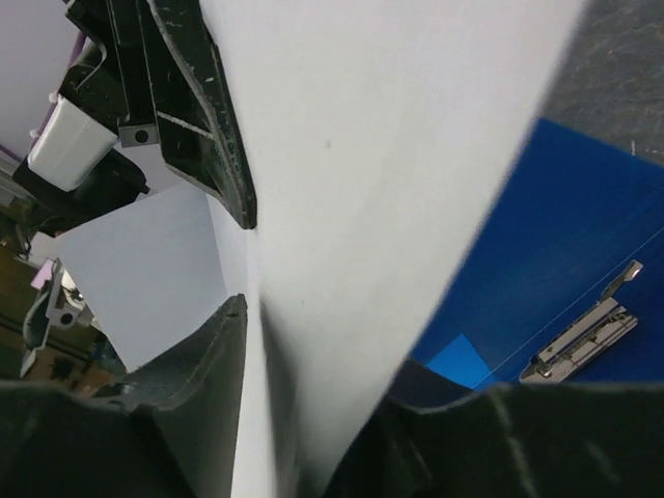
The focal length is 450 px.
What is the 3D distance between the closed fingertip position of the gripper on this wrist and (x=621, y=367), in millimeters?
313

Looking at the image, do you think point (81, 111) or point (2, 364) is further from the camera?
point (2, 364)

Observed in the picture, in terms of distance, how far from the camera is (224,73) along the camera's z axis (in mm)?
156

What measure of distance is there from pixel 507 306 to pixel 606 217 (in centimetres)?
11.6

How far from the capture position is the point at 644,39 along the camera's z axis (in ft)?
1.65

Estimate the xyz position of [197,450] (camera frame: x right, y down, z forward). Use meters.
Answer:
(-0.020, 0.030, 0.065)

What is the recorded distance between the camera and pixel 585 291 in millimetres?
402

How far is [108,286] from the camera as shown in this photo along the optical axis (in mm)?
209

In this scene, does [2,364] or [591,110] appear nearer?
[591,110]

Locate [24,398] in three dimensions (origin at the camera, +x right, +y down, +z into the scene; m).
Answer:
(-0.023, 0.011, 0.031)

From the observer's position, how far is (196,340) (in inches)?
3.84

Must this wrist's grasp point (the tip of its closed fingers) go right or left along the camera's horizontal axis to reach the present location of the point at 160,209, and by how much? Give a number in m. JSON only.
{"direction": "left", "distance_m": 0.071}

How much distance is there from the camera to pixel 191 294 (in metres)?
0.23

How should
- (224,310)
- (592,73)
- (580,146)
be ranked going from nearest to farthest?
(224,310) < (580,146) < (592,73)

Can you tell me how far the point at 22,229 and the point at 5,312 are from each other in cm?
433.5

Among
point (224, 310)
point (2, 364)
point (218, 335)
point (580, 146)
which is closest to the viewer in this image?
point (218, 335)

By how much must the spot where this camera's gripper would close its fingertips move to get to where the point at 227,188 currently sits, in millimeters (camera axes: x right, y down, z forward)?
(-21, -39, 8)

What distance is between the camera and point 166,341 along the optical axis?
0.720ft

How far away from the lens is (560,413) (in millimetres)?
34

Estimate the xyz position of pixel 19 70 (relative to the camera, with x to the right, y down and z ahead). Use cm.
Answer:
(-49.7, -28.6, 66.2)

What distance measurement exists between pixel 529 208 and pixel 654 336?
0.19 meters

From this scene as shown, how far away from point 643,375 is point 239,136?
0.34 m

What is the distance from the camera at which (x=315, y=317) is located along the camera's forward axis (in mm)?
101

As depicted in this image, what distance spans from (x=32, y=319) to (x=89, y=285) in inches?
25.98

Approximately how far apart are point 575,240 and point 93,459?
46.9 cm

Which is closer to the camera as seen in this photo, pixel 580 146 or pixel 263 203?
pixel 263 203

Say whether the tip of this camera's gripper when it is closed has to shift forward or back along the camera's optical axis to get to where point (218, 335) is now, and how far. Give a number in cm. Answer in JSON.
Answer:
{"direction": "back", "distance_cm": 4.9}
